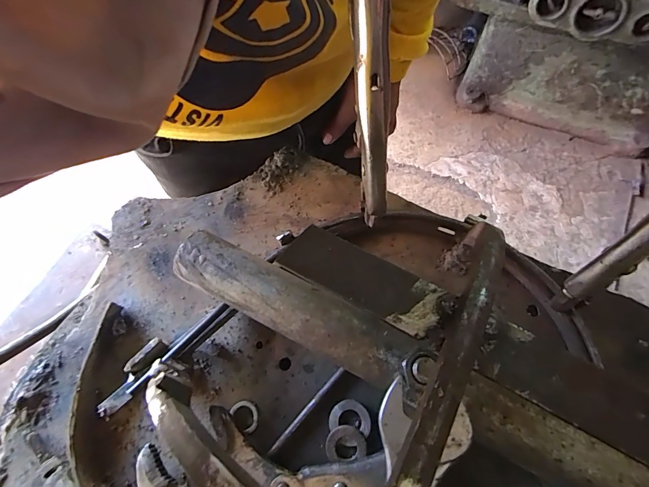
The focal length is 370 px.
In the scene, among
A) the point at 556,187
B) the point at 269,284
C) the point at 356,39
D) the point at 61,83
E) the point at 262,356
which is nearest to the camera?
the point at 61,83

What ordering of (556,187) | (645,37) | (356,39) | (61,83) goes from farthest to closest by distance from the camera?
(556,187) > (645,37) > (356,39) > (61,83)

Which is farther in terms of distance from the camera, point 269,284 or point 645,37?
point 645,37

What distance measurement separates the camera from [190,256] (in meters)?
0.208

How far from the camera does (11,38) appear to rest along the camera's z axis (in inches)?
4.44

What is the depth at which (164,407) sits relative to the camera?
5.58 inches

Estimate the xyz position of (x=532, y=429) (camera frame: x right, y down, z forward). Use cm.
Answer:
(9.4, 8.4, 16.6)

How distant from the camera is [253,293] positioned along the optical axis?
199 mm

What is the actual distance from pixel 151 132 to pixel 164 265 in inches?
5.66

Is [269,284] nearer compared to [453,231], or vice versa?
[269,284]

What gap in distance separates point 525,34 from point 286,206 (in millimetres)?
1290

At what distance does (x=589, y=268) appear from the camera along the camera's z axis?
0.594ft

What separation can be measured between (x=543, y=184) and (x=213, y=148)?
1156mm

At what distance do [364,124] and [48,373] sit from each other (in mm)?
251

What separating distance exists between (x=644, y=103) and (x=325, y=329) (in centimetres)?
150.2

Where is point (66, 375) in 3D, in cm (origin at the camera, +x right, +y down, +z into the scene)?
(-16.7, 8.6, 23.8)

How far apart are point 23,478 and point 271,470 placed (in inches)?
5.88

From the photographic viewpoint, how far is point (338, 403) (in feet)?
0.724

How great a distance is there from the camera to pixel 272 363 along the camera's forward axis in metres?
0.234

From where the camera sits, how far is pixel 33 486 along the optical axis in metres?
0.213

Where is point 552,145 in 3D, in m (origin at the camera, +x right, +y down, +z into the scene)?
(0.812, -0.351, 1.307)

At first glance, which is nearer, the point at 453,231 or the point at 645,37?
the point at 453,231

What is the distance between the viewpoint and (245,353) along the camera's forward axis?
0.237 metres
